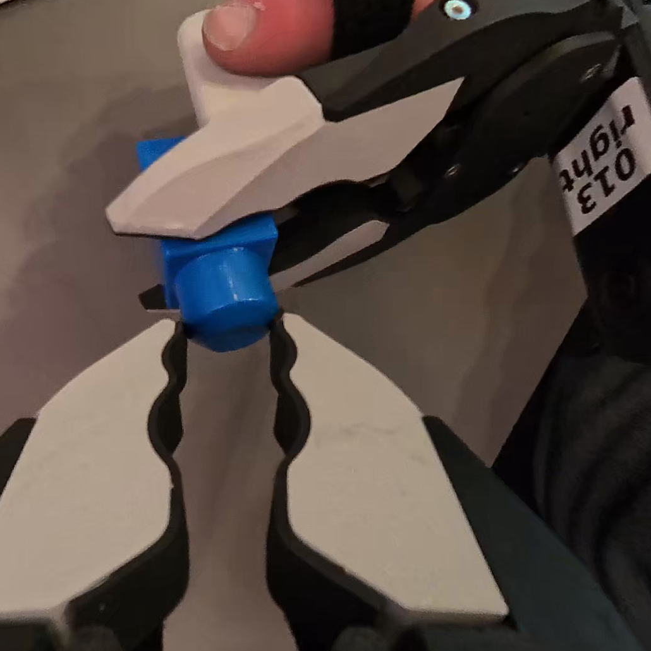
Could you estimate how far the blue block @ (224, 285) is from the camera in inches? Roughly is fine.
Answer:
5
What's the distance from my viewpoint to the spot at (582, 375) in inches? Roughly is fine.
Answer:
16
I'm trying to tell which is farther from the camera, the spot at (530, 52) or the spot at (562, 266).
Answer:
spot at (562, 266)
